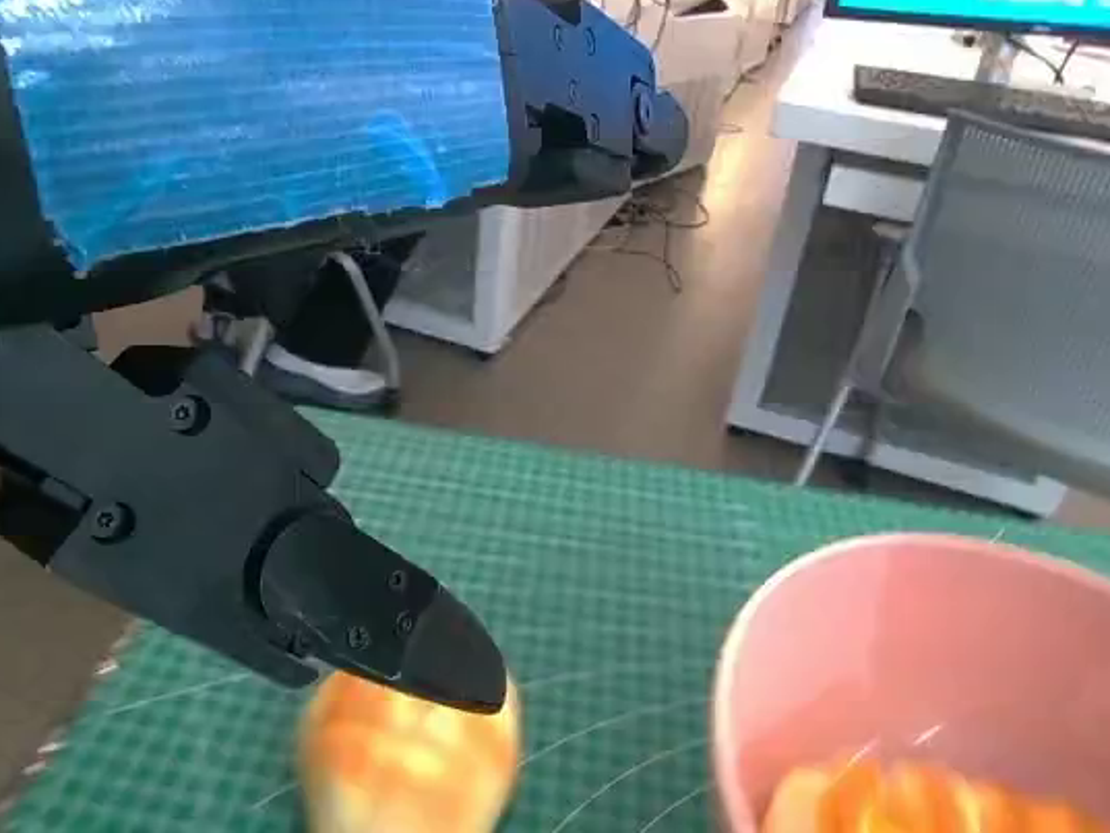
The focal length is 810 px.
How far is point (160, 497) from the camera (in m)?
0.080
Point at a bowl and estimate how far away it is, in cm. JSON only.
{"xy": [997, 662], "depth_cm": 28.4}
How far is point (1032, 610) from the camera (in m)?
0.282
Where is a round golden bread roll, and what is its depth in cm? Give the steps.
Position in the image: (389, 761)
Endpoints: (296, 752), (519, 752)
Size in pixels = 519 - 296 = 223 px
Physical size ≈ 7.1 cm
Depth = focal length * physical size / size in pixels = 810 * 7.1 / 223 = 25.8 cm
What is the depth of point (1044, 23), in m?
0.849
